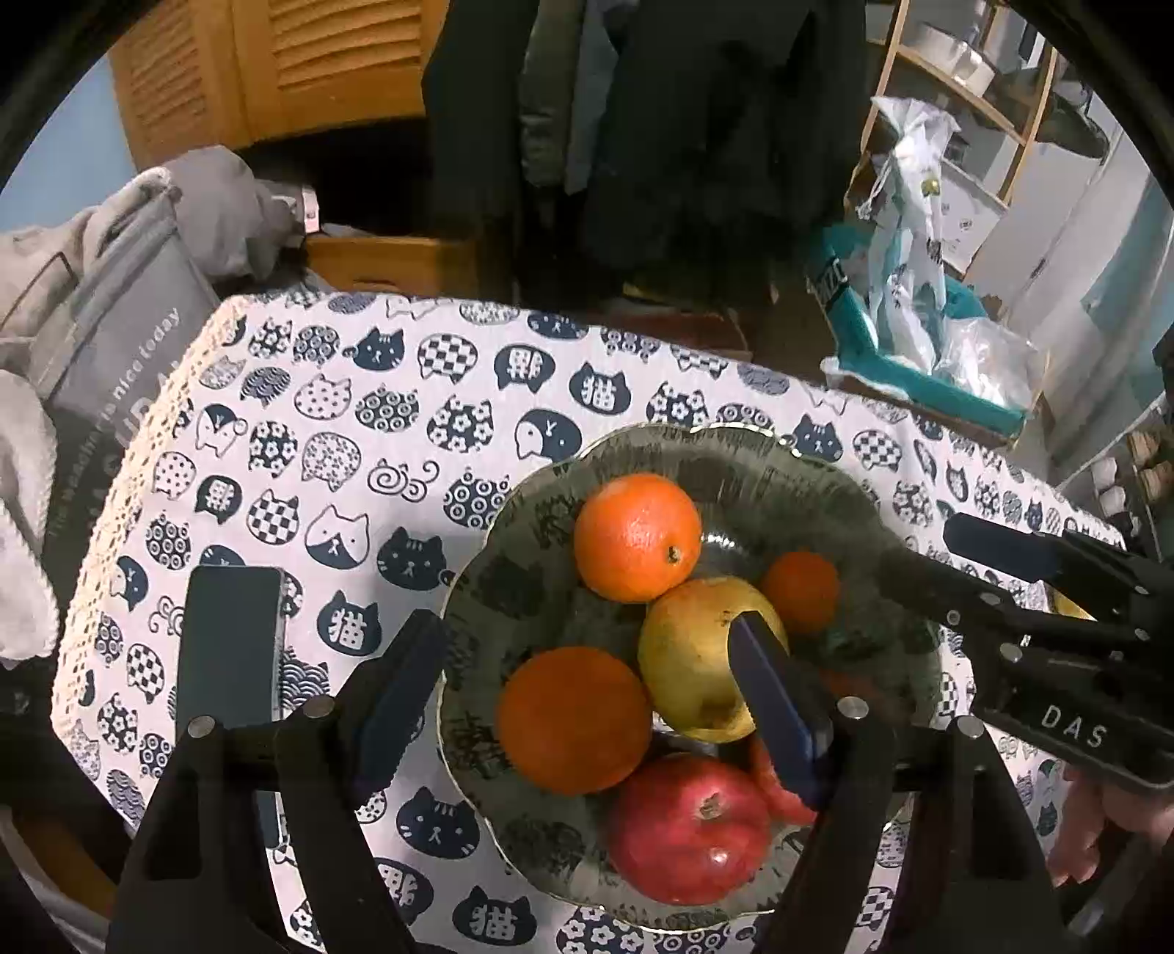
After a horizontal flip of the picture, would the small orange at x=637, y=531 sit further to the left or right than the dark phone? left
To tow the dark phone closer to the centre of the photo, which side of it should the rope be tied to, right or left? right
